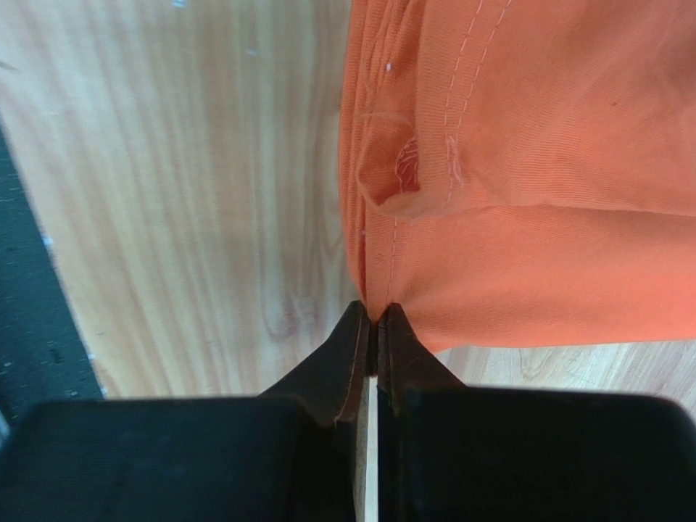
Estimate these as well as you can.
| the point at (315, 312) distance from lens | 0.153m |
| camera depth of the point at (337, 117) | 0.119m |
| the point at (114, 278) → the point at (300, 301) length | 0.053m |
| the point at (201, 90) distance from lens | 0.107m |
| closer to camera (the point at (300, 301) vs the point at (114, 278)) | The point at (114, 278) |
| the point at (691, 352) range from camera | 0.238m |
